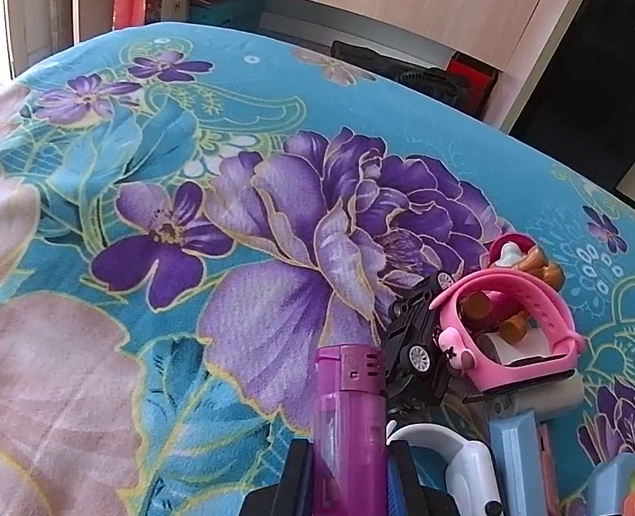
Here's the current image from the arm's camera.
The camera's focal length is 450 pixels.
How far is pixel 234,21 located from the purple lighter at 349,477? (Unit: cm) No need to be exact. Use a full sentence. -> The actual distance between pixel 234,21 and the purple lighter at 349,477 is close to 159 cm.
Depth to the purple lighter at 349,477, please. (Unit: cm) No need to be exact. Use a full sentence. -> The picture puts the purple lighter at 349,477 at a depth of 10 cm.
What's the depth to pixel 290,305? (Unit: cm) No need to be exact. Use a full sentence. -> From where the picture was taken, pixel 290,305 is about 19 cm away.
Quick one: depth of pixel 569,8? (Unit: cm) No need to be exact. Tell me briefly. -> The camera sees pixel 569,8 at a depth of 67 cm.
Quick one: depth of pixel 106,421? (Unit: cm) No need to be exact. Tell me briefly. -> The camera sees pixel 106,421 at a depth of 14 cm.
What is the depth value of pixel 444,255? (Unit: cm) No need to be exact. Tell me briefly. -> The distance from the camera to pixel 444,255 is 24 cm.
